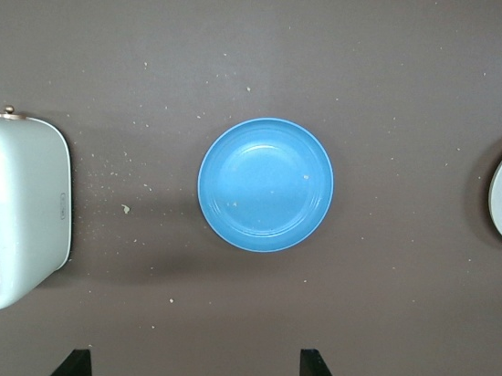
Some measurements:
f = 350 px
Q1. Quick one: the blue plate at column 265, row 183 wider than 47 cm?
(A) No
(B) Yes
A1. A

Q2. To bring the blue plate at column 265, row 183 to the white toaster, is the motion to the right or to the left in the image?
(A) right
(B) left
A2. B

